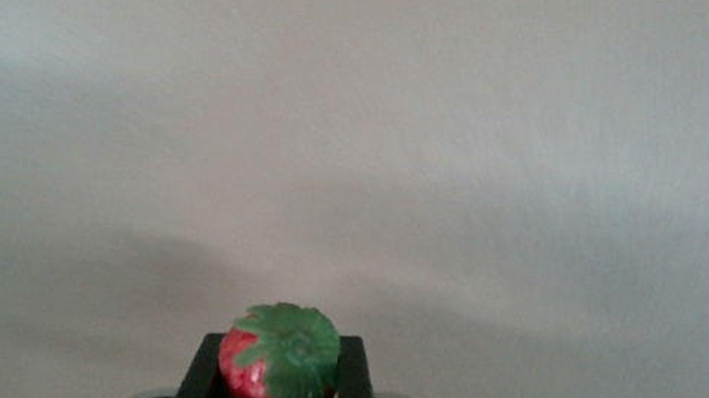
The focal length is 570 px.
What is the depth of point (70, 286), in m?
0.222
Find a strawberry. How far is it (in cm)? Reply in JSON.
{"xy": [277, 372], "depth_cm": 12.7}
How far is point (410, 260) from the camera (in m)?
0.230
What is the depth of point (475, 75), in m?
0.226
